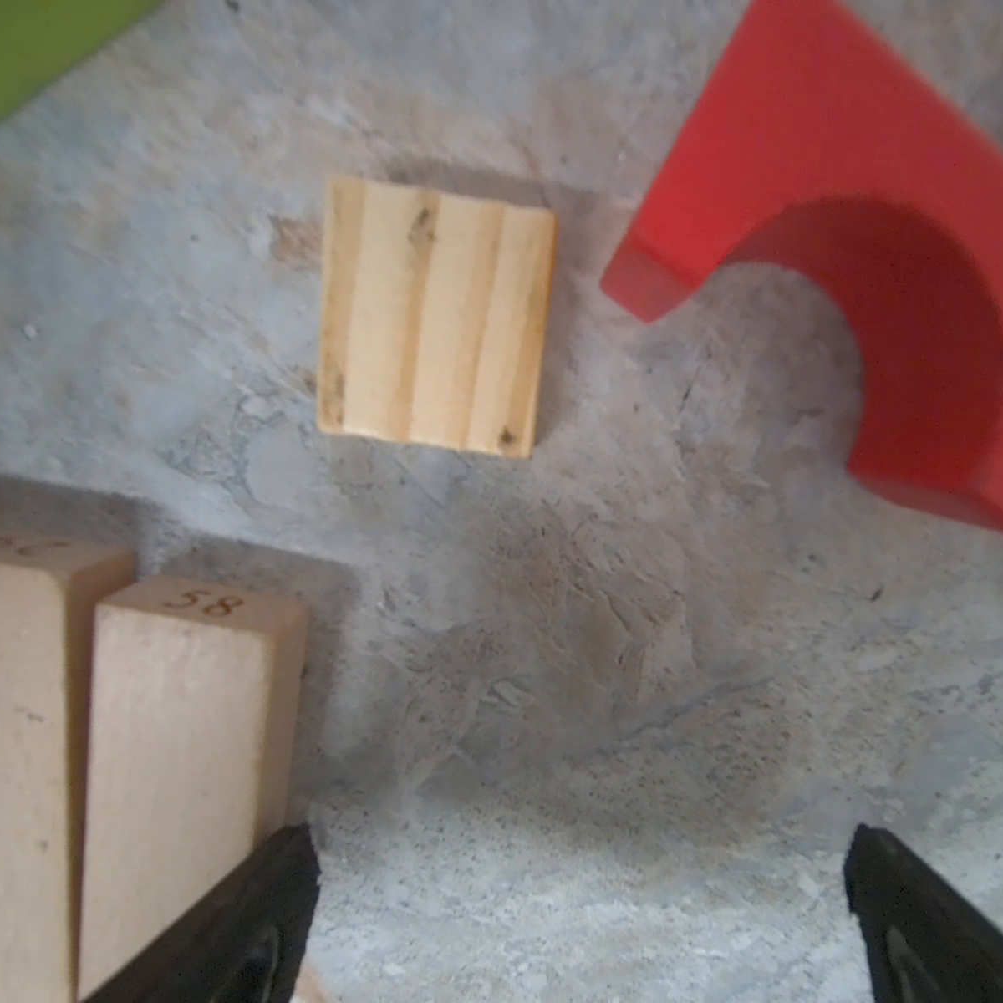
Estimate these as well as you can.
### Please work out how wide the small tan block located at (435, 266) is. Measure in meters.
0.029 m

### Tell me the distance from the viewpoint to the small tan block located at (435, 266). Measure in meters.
0.073 m

